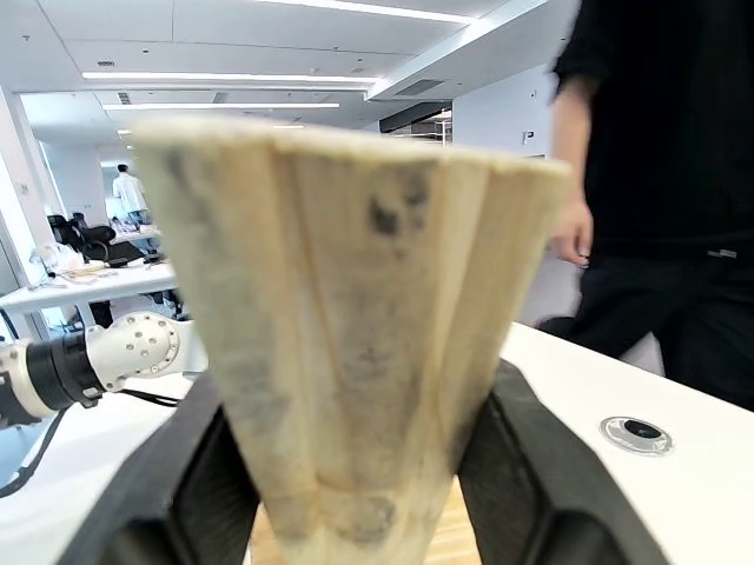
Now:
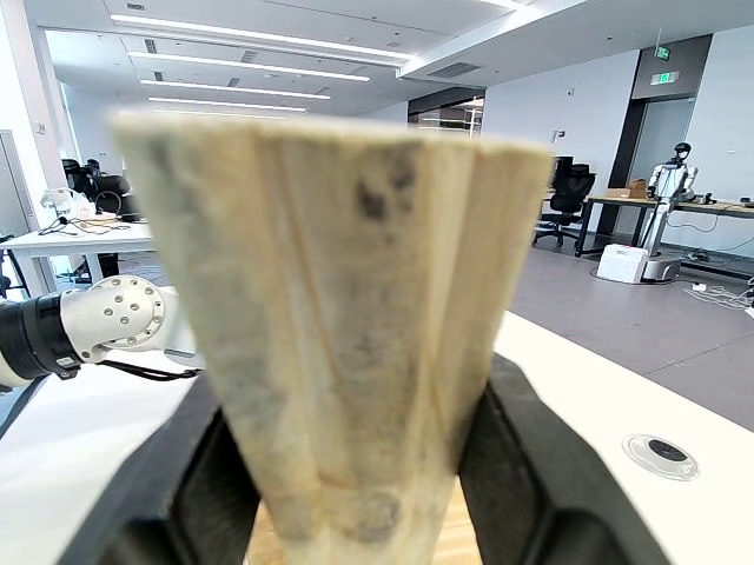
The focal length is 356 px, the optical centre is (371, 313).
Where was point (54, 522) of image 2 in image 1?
out of view
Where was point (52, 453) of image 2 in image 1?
[63, 503]
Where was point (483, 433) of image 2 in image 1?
on the gripper
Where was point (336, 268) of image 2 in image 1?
moved
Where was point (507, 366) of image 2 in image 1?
on the gripper
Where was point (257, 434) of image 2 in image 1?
on the gripper
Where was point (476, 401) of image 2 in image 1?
on the gripper
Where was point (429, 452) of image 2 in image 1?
on the gripper
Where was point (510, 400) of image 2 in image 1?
on the gripper
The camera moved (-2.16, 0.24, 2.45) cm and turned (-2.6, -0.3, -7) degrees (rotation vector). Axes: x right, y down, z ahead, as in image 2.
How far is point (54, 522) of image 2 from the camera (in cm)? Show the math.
Match in image 1: out of view, so can't triangulate
Depth ≈ 25.9 cm
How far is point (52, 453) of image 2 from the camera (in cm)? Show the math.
Match in image 1: (63, 503)
Lens distortion: small
With the camera's turn undone = (63, 503) rotated by (2.6, 0.3, 7) degrees = (53, 444)
Disparity in y = 444 - 453 = -9 px, too small to triangulate
Depth ≈ 31.9 cm
